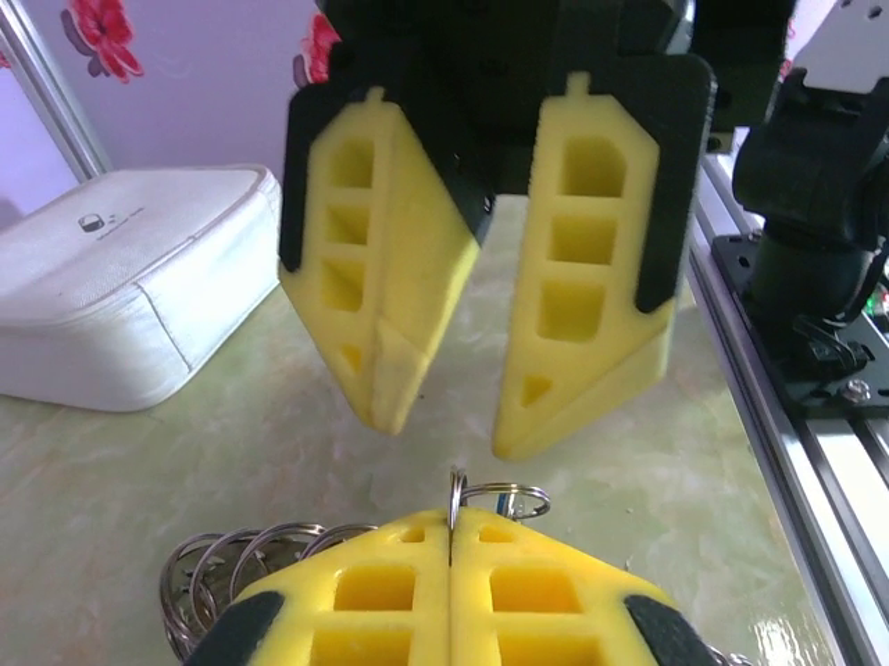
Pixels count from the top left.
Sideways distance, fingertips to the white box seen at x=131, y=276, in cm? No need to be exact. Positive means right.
-23

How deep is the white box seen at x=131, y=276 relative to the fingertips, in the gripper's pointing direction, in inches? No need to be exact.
11

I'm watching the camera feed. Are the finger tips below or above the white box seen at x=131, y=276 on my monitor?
below

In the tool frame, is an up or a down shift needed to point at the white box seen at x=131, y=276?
down

